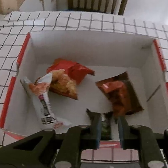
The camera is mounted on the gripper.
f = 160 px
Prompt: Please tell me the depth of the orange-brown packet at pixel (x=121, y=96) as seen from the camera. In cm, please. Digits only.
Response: 27.6

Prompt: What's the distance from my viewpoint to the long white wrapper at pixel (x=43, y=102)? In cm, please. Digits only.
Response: 26.7

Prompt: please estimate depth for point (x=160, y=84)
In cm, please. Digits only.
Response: 26.7

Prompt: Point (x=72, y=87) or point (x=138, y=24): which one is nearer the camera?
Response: point (x=72, y=87)

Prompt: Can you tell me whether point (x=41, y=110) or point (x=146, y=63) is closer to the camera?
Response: point (x=41, y=110)

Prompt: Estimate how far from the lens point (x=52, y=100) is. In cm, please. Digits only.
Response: 32.6

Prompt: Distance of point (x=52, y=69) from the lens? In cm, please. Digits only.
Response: 30.3

